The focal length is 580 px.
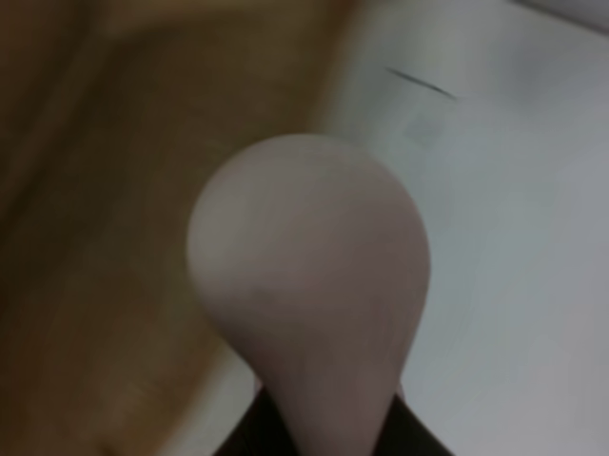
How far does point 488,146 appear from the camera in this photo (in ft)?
1.14

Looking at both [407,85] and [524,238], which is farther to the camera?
[407,85]

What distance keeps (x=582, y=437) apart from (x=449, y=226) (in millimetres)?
258

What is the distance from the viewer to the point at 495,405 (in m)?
0.31

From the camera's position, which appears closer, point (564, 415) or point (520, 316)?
point (564, 415)

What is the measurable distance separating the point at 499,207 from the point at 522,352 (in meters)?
0.24

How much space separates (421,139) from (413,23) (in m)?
0.08

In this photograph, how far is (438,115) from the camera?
0.36 metres

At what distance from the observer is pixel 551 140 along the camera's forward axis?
1.115ft

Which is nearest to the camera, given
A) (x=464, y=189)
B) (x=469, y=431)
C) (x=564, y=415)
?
(x=564, y=415)

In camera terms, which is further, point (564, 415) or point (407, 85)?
point (407, 85)

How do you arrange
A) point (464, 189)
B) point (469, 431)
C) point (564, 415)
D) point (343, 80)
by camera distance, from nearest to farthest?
point (564, 415), point (469, 431), point (464, 189), point (343, 80)

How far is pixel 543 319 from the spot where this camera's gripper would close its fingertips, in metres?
0.23

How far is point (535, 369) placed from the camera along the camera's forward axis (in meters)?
0.10

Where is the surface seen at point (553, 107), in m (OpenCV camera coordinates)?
(0.145, -0.071, 0.345)

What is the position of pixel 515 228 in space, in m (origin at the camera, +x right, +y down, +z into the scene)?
(0.119, 0.000, 0.332)

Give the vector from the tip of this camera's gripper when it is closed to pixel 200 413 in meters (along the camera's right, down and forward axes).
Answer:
(-0.066, 0.081, 0.227)

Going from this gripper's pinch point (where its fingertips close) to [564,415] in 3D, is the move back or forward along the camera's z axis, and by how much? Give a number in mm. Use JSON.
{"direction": "back", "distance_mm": 27}

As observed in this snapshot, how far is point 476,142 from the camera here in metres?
0.35

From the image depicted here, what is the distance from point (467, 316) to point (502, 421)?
21.6cm

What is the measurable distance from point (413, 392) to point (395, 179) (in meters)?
0.12

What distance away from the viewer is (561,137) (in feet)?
1.11

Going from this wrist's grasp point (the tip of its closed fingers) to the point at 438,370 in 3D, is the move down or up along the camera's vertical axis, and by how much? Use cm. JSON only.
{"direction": "down", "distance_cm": 4.9}

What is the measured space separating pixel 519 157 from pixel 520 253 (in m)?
0.06

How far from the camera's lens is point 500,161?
344 mm

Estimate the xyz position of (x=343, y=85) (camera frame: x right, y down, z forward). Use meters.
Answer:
(0.024, -0.094, 0.381)

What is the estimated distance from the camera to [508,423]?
4.46 inches
